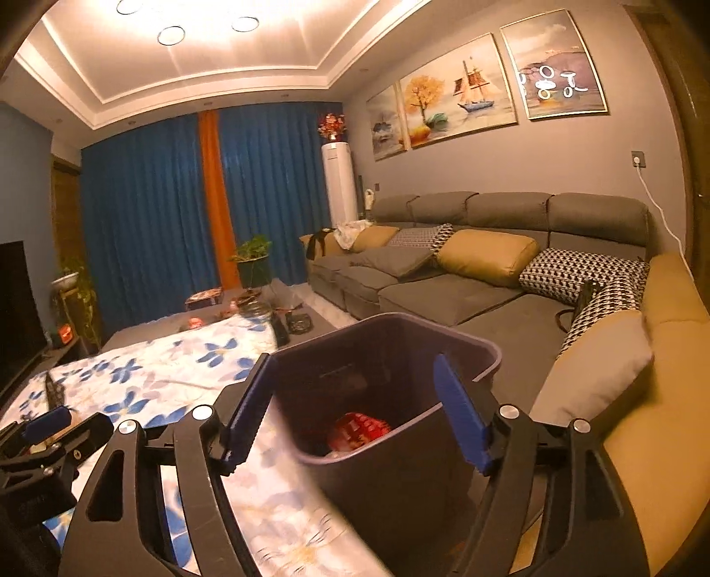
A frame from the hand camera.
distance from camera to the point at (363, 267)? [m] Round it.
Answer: 2.1
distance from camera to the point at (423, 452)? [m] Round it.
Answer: 0.2
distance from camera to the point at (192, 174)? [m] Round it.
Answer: 2.6
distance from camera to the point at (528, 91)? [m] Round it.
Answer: 1.2
